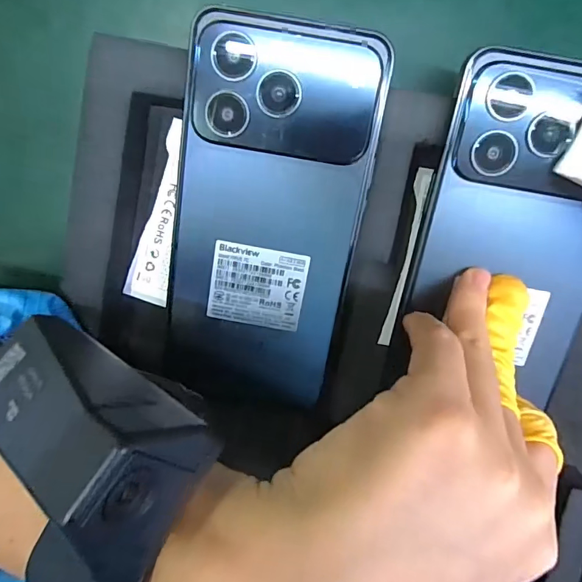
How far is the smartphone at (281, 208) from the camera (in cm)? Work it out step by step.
Opposite edges: (294, 20), (234, 398)
Physical span parallel to the image plane ≈ 15.7 cm
Span in the image = √((294 − 234)² + (398 − 20)²) = 383 px
Focal length ≈ 440 px
Distance = focal length × physical span ÷ span in the image = 440 × 15.7 ÷ 383 = 18.0 cm
